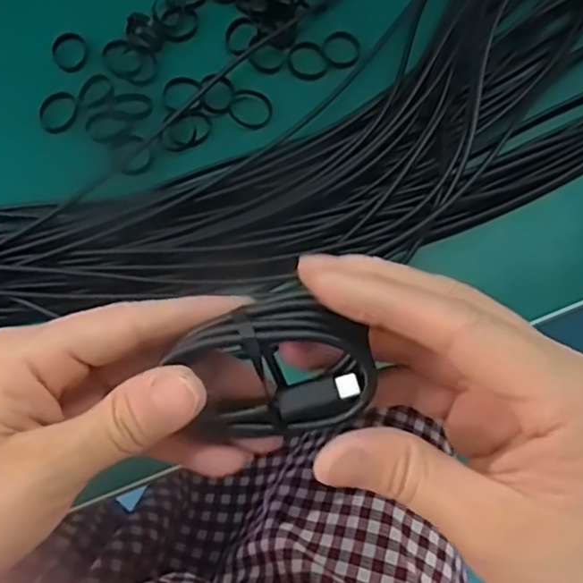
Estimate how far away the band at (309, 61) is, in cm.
39.6
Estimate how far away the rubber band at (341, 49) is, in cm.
39.6
